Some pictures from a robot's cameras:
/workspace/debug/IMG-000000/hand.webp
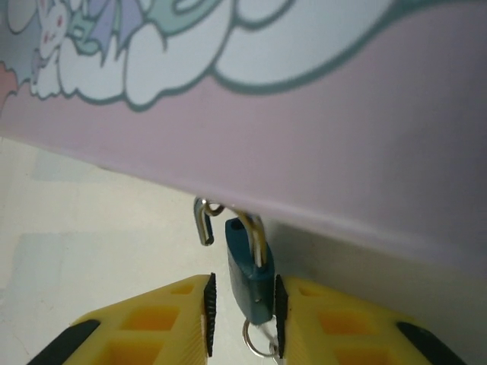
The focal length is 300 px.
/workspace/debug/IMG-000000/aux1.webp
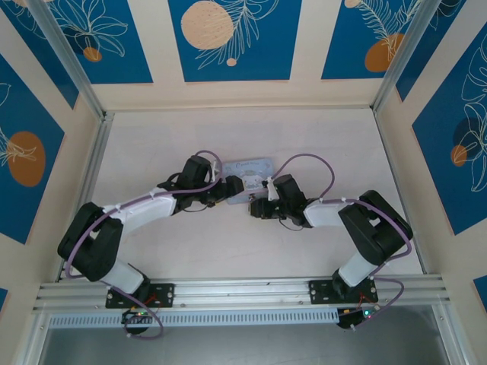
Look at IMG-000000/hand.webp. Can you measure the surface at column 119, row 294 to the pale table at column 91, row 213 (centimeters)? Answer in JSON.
{"value_cm": 6}
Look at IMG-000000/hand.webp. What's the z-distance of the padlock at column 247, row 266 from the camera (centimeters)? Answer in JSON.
{"value_cm": 9}
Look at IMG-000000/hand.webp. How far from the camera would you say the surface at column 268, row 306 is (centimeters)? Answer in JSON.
{"value_cm": 9}
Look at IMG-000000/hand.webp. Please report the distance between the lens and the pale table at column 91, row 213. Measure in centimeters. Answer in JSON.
{"value_cm": 20}
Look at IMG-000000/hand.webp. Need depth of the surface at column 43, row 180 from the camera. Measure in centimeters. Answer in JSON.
{"value_cm": 26}
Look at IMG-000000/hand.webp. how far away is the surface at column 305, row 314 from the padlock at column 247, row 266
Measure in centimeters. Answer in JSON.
{"value_cm": 2}
